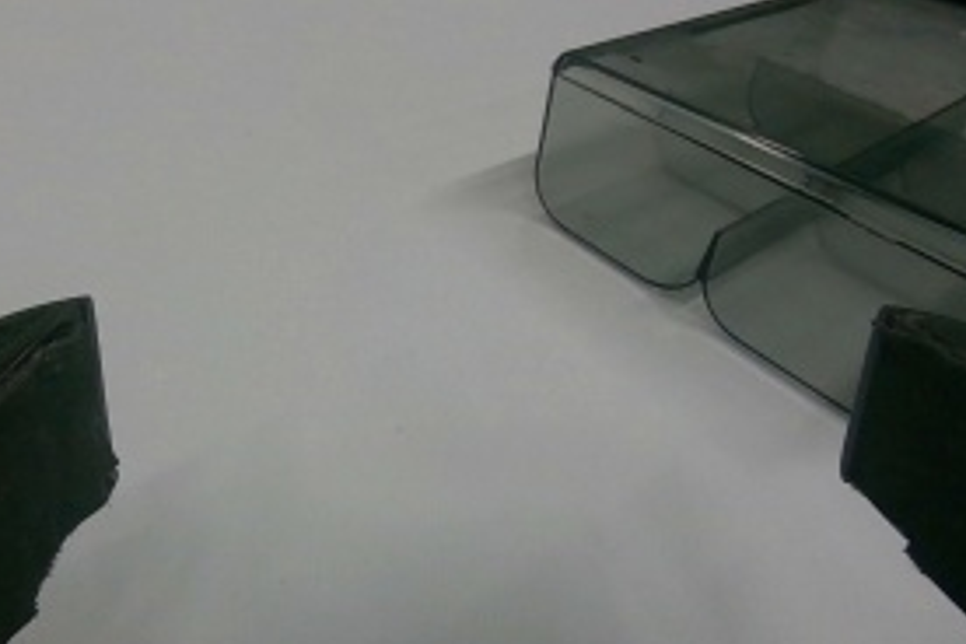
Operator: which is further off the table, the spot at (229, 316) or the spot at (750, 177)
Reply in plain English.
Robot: The one that's higher is the spot at (750, 177).
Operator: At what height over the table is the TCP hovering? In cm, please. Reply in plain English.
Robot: The fingertips are 5.1 centimetres off the table.
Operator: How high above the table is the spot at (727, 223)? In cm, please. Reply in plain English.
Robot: Relative to the table, the height of the spot at (727, 223) is 3.0 centimetres.
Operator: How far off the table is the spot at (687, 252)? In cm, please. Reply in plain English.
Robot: Relative to the table, the height of the spot at (687, 252) is 1.7 centimetres.
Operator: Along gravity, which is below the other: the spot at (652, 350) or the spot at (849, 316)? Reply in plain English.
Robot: Of the spot at (652, 350) and the spot at (849, 316), the spot at (652, 350) is lower.
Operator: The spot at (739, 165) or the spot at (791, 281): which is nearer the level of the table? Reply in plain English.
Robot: The one that's lower is the spot at (791, 281).
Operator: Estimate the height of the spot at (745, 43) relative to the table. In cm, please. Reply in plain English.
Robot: The spot at (745, 43) is 4.0 centimetres above the table.
